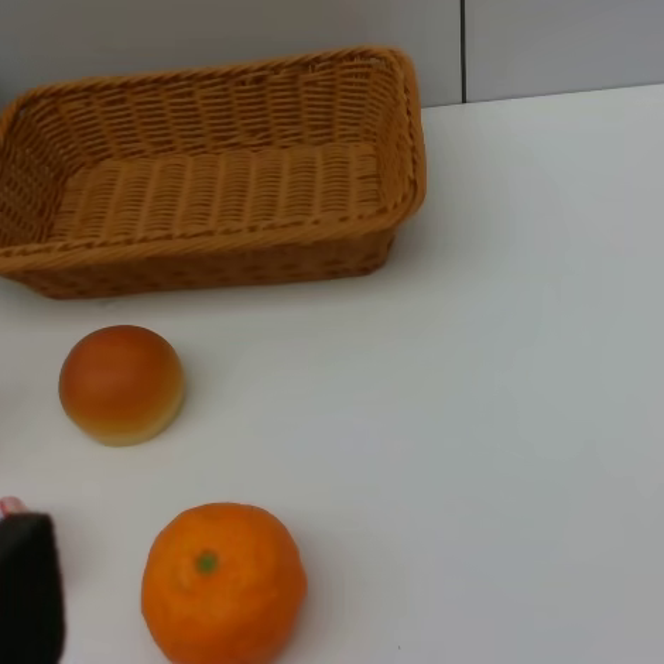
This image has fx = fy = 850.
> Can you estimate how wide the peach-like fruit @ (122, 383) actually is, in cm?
Best guess: 6.6cm.
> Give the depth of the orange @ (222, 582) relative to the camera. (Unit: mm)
About 357mm from the camera.
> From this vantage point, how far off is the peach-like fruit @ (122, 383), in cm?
Looks like 44.9cm.
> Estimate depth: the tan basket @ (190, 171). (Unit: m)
That's 0.637m.
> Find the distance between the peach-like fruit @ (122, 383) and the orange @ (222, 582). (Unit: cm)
That's roughly 13.8cm.
